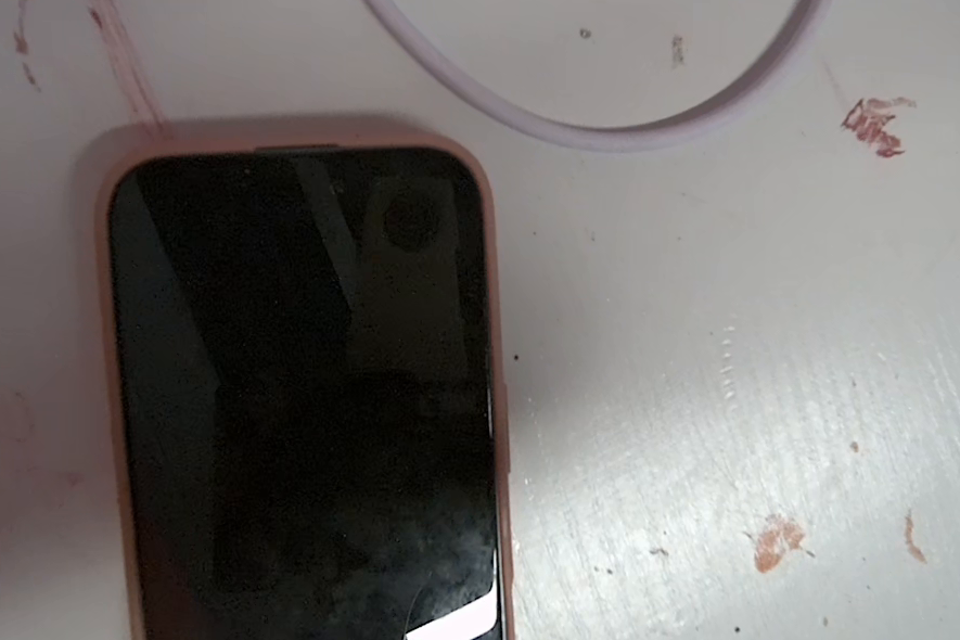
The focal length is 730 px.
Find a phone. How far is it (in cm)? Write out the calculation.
Pixel: (298, 269)
Edge pixels: (132, 548), (505, 521)
Span in the image = √((505 − 132)² + (548 − 521)²) = 374 px
True span ≈ 7.4 cm
Depth = focal length × true span ÷ span in the image = 730 × 7.4 ÷ 374 = 14.4 cm
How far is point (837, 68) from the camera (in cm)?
16.7
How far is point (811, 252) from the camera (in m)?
0.169
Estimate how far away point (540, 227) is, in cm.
16.0
